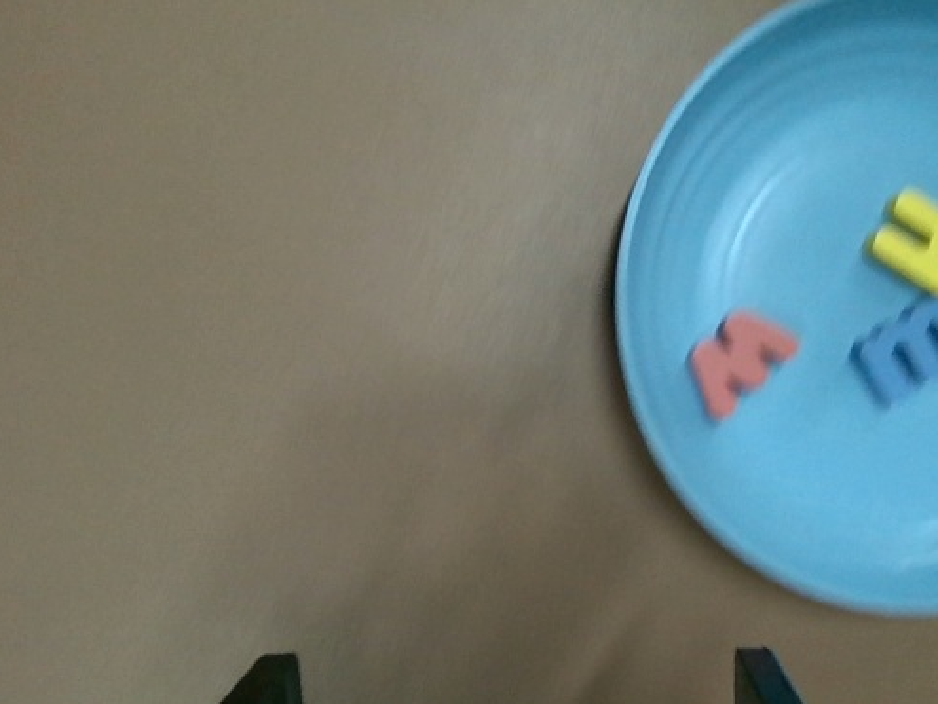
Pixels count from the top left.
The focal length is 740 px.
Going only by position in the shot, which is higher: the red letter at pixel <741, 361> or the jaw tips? the red letter at pixel <741, 361>
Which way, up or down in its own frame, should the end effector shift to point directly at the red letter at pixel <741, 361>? up
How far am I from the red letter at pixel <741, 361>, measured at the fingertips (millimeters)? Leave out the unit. 122
